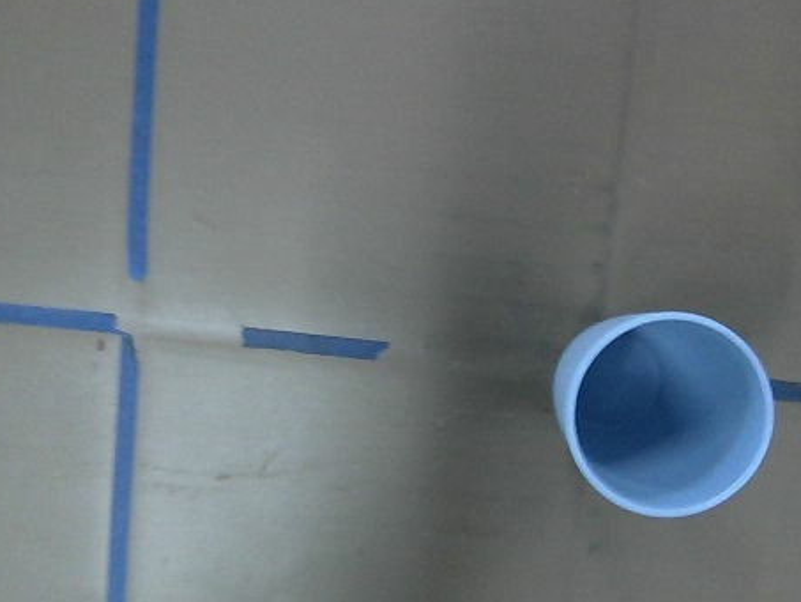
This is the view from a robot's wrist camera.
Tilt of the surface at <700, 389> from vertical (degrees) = 6
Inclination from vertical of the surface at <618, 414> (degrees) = 87
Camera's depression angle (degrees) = 86
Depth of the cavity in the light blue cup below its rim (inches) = 4.1
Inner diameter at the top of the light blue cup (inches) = 2.9
